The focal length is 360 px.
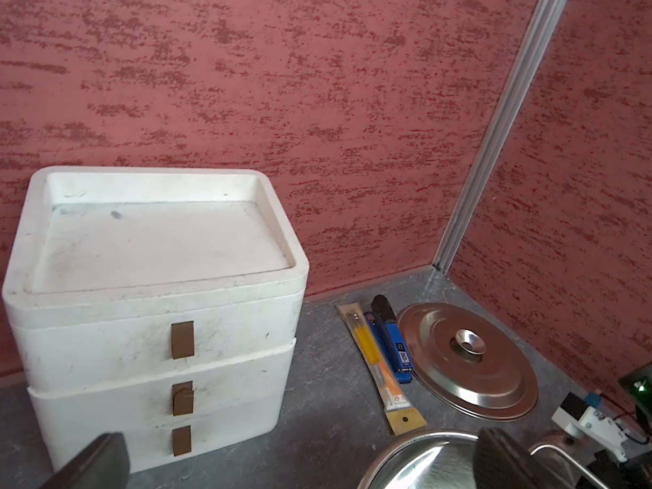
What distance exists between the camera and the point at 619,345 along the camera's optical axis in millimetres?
727

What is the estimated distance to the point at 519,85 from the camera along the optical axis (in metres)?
0.785

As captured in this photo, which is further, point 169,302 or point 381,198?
point 381,198

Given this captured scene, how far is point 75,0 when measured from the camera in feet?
1.098

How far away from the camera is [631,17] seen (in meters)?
0.651

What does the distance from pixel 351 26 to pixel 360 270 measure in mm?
474

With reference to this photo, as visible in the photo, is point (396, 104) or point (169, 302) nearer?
point (169, 302)

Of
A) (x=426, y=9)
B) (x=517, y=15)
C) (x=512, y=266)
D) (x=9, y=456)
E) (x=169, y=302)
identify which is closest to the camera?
(x=169, y=302)

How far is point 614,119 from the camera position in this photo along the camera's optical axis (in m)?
0.687

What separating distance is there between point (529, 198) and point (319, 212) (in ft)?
1.564

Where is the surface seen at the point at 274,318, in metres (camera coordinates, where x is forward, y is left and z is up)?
(0.389, 0.058, -0.075)

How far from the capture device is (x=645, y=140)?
65.7 cm

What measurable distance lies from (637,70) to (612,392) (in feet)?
1.820

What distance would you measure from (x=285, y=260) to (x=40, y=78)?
308mm

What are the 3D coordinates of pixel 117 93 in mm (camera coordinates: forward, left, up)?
(394, 237, 160)

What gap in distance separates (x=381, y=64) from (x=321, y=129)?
5.35 inches

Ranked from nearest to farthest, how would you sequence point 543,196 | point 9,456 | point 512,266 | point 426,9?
point 9,456 → point 426,9 → point 543,196 → point 512,266

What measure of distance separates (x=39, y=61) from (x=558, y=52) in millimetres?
857

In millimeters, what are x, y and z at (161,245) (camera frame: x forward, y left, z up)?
(383, 181, -1)

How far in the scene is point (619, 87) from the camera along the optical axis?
0.674m

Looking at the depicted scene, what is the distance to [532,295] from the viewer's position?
843 mm

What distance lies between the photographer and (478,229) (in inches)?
36.40
